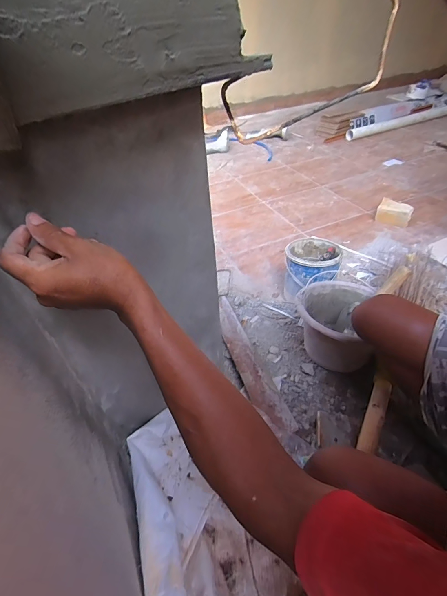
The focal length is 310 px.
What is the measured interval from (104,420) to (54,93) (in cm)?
53.0

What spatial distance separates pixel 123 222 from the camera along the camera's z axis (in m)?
0.40

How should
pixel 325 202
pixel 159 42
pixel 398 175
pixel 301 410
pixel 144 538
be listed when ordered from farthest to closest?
pixel 398 175 > pixel 325 202 > pixel 301 410 > pixel 144 538 > pixel 159 42

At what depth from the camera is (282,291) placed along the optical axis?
1166 mm

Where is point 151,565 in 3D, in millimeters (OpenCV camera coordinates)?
(-95, 352, 412)

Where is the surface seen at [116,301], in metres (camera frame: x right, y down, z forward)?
(-0.100, 0.003, 0.293)

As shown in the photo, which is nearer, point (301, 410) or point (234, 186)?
point (301, 410)

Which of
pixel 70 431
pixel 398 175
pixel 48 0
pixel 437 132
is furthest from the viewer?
pixel 437 132

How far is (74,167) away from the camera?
0.33m

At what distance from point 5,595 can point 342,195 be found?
1.78 m

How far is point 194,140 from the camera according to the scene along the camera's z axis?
373 mm

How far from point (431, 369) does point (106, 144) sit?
1.828 ft

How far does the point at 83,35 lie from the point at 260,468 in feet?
1.27

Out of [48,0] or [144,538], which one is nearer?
[48,0]

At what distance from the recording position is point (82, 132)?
1.041 feet

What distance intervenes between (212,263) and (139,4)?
0.30 metres

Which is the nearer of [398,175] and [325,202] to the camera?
[325,202]

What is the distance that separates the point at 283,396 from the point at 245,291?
51.0cm

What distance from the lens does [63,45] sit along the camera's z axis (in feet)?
0.83

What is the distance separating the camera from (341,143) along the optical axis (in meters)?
2.15

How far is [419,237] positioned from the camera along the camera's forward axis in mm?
1317

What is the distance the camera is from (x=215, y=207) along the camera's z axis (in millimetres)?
1662

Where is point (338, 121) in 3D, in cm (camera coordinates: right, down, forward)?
(82.1, -126.0, 222.9)
